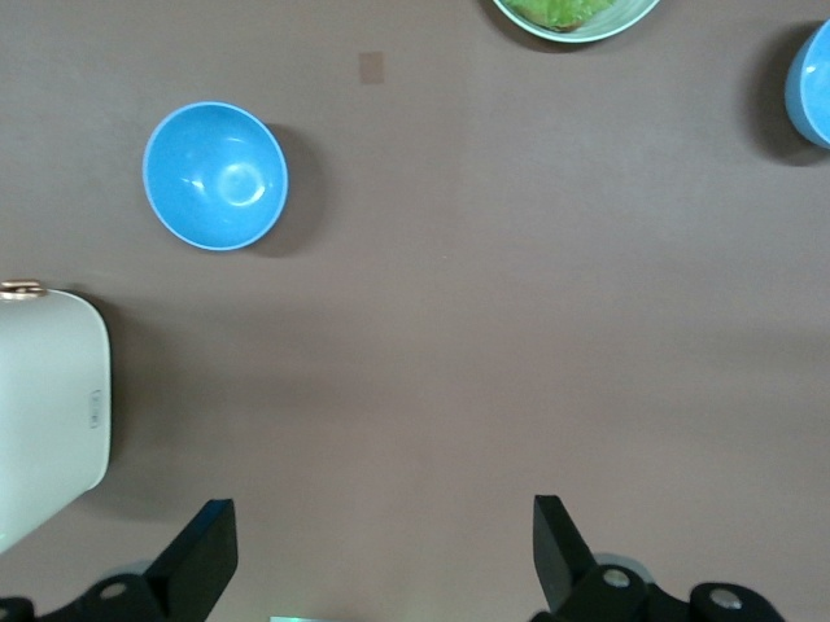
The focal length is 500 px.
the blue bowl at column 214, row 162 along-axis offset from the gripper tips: 0.356 metres.
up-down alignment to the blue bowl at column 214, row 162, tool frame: 0.187 metres up.
